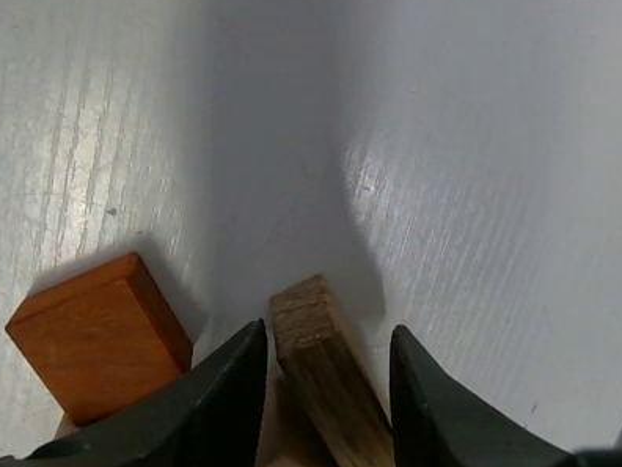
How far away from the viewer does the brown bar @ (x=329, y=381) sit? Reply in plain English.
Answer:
It's roughly 128 mm from the lens.
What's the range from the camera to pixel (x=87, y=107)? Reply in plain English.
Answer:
Maybe 134 mm.
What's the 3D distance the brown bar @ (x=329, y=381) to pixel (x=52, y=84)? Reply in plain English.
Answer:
Around 84 mm.
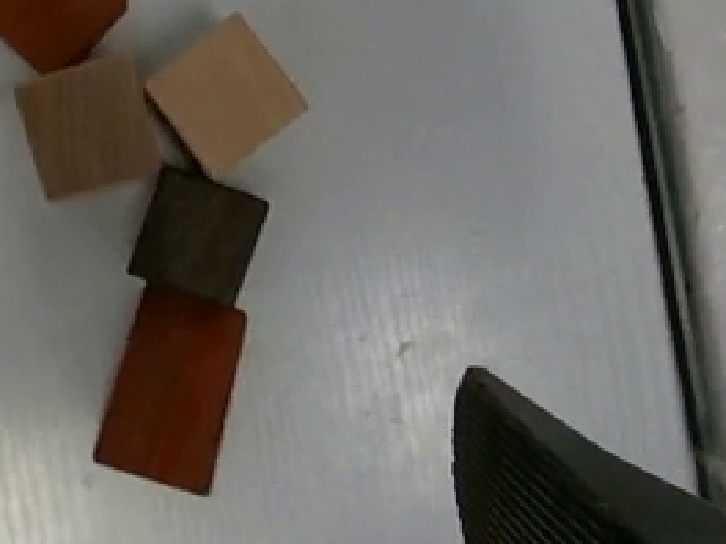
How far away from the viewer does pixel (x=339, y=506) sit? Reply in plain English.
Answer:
It's roughly 303 mm from the lens.
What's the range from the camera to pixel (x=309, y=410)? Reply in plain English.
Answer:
Maybe 300 mm.
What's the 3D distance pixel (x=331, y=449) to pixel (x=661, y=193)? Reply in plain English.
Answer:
Around 118 mm.
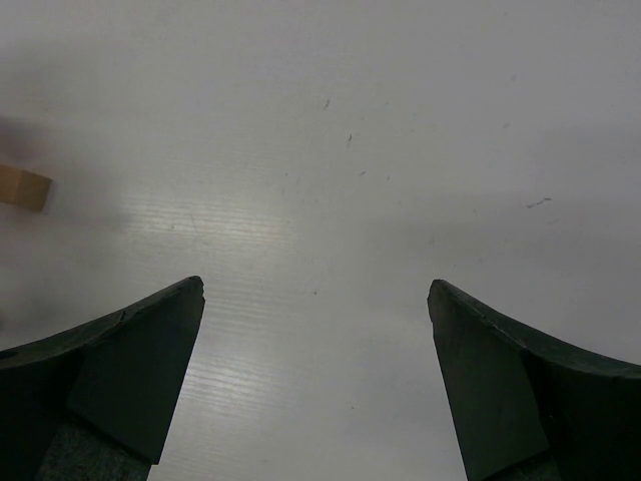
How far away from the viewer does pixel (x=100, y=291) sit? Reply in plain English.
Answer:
It's roughly 319 mm from the lens.
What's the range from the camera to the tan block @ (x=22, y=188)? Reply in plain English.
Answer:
Maybe 308 mm.
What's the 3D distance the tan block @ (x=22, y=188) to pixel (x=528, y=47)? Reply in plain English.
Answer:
Around 414 mm.
